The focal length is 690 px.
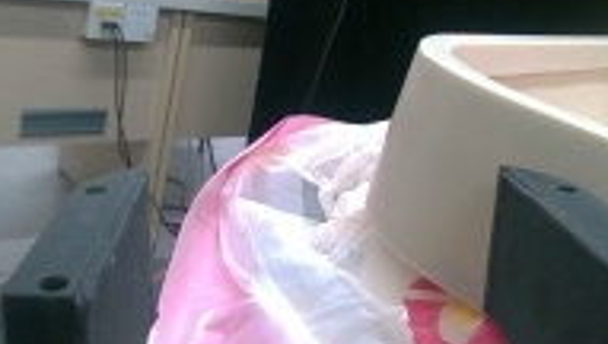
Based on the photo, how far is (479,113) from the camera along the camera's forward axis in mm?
107

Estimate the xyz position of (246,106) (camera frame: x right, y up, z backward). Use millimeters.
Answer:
(-157, 175, -1856)

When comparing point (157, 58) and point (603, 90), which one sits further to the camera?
point (157, 58)

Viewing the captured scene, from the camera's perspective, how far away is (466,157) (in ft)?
0.363

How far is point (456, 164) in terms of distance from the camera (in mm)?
113

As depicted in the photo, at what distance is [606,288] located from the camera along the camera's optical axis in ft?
0.251

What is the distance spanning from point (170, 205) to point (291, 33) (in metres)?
0.718

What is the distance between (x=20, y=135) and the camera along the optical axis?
1.486 m

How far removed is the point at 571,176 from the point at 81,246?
0.066 meters

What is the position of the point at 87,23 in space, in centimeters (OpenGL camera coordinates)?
(-46.8, 31.9, -146.5)

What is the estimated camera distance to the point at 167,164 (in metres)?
1.753

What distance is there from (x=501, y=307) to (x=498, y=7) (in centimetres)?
134.9

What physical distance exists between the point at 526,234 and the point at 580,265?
12mm

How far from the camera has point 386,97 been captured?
61.29 inches

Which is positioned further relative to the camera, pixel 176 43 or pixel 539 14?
pixel 176 43

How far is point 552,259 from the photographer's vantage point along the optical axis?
0.087 metres

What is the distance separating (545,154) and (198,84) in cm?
167.0

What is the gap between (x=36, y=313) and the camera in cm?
6.9

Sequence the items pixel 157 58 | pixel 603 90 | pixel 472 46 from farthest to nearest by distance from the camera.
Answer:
pixel 157 58 → pixel 603 90 → pixel 472 46

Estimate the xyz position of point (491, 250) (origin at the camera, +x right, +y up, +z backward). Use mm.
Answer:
(27, -12, -104)

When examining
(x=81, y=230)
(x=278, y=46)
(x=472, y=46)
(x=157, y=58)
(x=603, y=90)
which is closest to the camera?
(x=81, y=230)

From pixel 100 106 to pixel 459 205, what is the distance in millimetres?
1556

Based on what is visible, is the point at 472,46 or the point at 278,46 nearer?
the point at 472,46
